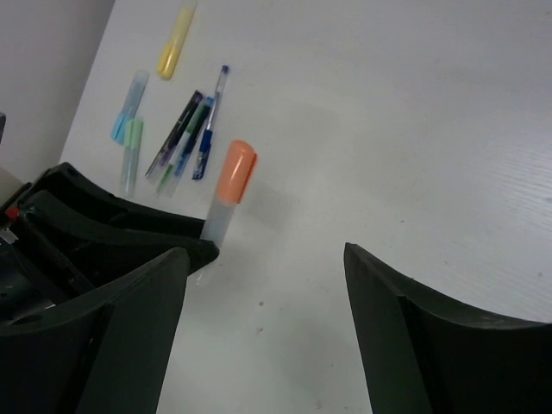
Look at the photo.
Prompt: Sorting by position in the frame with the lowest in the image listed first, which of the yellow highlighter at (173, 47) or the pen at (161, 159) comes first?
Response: the pen

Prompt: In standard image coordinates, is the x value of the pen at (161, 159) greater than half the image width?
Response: no

